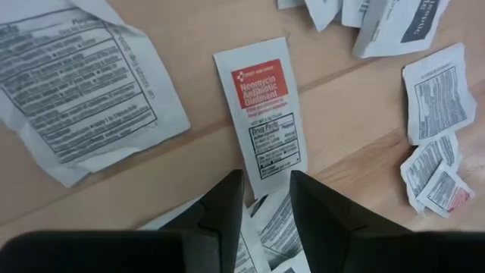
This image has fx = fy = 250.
Assuming camera axes x right, y down, z forward, what's the position vector of the dark label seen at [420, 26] with respect to the gripper fingertips, in mm?
(64, -65, -7)
Output the position of the red-marked packet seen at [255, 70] minus the position of the fingertips, along camera axes x right, y down, z forward, in mm.
(-6, -42, -22)
